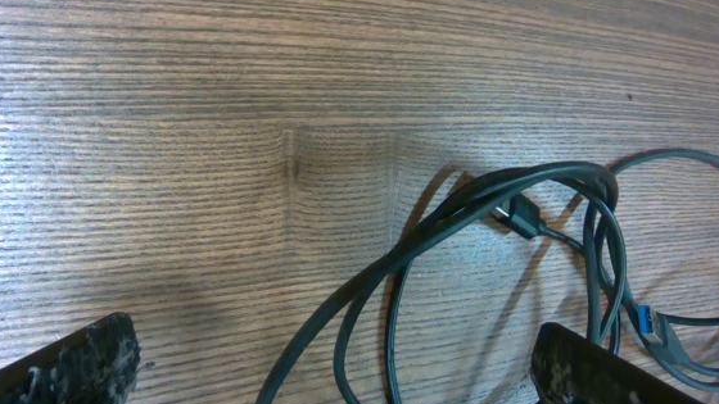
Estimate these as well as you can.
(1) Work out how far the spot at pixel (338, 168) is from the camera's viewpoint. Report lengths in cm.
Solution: 14.0 cm
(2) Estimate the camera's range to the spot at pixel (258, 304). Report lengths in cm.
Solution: 13.2 cm
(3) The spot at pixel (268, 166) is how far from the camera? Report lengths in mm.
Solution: 130 mm
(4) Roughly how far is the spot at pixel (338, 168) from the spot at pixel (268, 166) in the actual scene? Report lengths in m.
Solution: 0.023 m
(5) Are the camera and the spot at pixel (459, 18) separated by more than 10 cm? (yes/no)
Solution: Yes
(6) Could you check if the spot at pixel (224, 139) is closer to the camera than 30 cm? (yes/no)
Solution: Yes
